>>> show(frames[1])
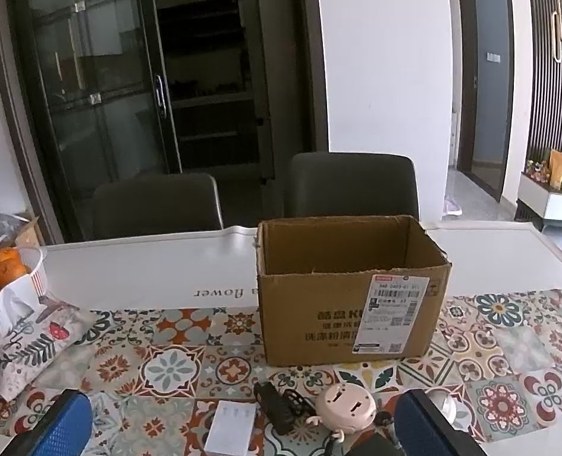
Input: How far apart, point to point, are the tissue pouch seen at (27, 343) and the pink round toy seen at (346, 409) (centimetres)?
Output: 47.8 cm
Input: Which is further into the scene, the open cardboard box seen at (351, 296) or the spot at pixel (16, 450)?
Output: the open cardboard box seen at (351, 296)
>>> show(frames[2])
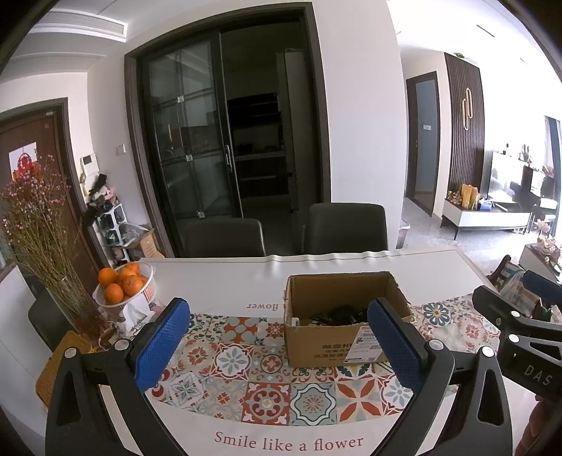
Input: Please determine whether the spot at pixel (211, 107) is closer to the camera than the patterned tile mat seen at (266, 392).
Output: no
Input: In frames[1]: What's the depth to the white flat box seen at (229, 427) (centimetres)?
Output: 37.4 cm
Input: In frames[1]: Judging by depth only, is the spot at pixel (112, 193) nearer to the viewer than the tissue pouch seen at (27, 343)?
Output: no
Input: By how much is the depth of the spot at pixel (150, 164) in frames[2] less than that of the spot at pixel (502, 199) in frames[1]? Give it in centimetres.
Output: 125.4 cm
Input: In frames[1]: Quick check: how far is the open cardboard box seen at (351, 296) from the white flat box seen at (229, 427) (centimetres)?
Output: 21.2 cm
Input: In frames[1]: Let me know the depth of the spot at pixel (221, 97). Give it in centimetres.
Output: 314.1 cm
